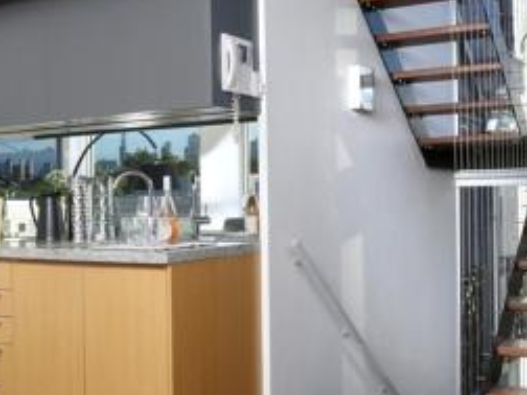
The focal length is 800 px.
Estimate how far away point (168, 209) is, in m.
3.56
